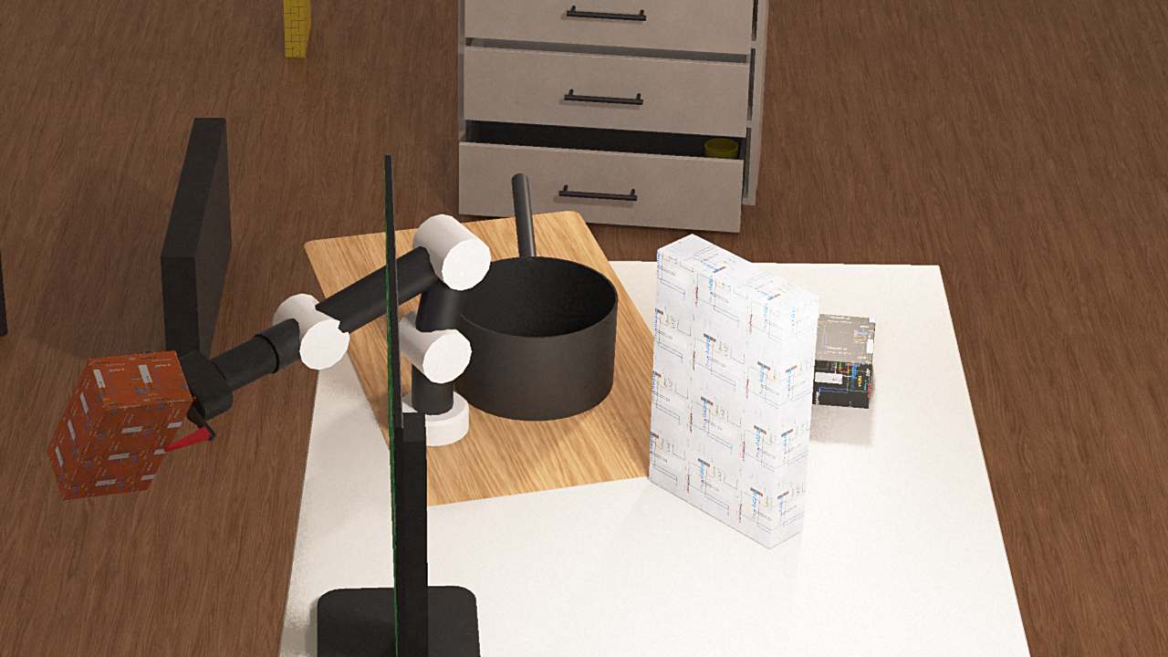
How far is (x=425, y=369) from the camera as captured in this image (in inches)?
131.53

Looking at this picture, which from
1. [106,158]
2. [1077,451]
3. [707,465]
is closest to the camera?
[707,465]

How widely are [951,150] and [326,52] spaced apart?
4.477ft

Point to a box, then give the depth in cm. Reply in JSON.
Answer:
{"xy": [843, 360], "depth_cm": 347.1}

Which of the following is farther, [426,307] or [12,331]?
[12,331]

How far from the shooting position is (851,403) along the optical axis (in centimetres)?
349.5

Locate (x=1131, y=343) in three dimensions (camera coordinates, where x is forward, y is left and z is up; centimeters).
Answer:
(525.6, -98.5, -2.7)

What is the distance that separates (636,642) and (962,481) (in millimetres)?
499

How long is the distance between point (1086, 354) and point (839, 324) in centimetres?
177.4

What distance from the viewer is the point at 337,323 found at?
3.327 m

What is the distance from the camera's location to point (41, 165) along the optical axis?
18.967 ft

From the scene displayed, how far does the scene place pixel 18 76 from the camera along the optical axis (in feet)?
20.133

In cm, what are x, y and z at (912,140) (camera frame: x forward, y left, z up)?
(595.6, -66.9, 38.5)

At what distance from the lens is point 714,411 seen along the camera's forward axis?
322.0 centimetres

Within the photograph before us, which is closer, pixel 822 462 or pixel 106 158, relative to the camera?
pixel 822 462

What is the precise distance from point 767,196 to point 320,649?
2822mm

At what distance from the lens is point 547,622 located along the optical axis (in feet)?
10.192

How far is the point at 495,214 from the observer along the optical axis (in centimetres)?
559.6
